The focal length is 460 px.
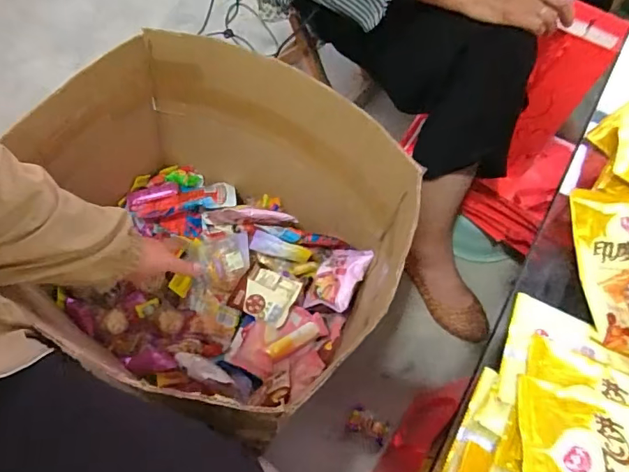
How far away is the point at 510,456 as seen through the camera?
35.7cm

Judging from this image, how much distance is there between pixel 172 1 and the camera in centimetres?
127.8

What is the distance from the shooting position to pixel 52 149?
62.2cm

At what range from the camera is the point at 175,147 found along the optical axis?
2.678 feet

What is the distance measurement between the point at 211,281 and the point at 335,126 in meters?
0.323

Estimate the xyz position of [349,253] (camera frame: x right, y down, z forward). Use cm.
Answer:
(5.2, 2.8, 75.3)

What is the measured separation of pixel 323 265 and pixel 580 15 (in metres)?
0.510

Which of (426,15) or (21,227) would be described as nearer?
(21,227)

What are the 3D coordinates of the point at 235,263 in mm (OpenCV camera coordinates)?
(-136, 47, 769)

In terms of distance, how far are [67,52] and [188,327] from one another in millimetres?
846

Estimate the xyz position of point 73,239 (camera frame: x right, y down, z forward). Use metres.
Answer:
(-0.245, 0.003, 0.439)

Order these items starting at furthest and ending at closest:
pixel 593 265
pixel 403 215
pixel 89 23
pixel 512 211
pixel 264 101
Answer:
pixel 89 23 → pixel 512 211 → pixel 264 101 → pixel 403 215 → pixel 593 265

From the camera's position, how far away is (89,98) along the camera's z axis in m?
0.610

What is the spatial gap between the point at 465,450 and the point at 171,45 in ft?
1.913

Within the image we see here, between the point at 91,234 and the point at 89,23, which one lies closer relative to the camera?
the point at 91,234

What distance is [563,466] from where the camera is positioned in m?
0.343

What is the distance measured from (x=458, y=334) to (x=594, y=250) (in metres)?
0.485

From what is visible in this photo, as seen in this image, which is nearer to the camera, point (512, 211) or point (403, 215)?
point (403, 215)

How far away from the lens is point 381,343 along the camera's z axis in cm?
91.9

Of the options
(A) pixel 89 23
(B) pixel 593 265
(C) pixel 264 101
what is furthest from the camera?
(A) pixel 89 23

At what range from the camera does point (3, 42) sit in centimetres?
108.8

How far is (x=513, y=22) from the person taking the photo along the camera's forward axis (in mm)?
617

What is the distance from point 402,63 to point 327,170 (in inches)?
8.02
